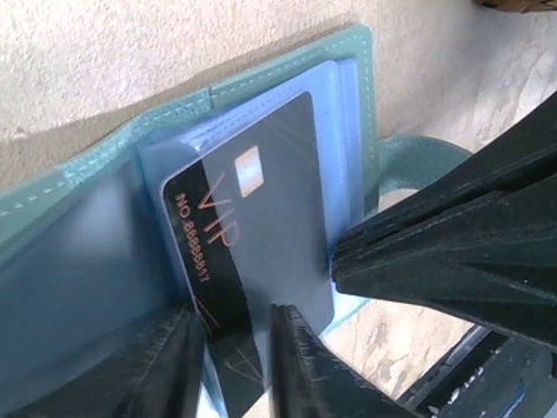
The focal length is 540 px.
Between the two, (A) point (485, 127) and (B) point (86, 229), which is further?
(A) point (485, 127)

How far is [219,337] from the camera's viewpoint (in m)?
0.145

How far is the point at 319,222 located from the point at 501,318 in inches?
2.39

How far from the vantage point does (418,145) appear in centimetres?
19.6

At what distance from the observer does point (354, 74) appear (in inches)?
6.36

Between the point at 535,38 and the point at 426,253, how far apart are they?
0.492 ft

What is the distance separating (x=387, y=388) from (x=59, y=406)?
203 mm

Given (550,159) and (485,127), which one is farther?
(485,127)

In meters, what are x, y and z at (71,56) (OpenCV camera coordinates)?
(-0.043, -0.032, 0.112)

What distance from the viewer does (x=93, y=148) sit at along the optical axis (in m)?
0.120

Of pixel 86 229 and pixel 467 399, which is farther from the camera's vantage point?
pixel 467 399

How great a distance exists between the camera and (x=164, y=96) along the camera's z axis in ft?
0.425

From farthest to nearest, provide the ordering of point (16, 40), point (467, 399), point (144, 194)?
point (467, 399), point (144, 194), point (16, 40)

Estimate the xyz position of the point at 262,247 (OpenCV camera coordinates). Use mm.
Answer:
(-5, 11, 148)

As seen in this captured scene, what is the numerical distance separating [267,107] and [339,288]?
0.218 ft

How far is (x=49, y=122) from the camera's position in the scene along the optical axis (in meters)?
0.113

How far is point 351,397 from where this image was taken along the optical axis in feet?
0.266

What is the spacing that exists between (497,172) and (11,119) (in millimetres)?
115

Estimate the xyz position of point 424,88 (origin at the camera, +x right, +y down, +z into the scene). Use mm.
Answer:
(53, -44, 200)

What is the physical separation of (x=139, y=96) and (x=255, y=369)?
0.086m

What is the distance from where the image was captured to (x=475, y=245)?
0.139 metres

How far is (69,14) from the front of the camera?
0.109m

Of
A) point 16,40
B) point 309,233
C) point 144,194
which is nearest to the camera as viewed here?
point 16,40
